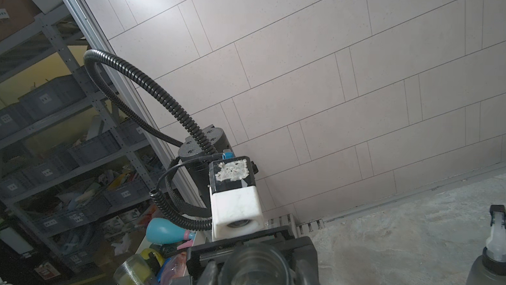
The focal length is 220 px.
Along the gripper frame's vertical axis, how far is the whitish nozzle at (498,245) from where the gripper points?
down: 0.163 m
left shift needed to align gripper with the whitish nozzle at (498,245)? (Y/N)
N
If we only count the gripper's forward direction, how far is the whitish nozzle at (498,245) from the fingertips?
0.157 m
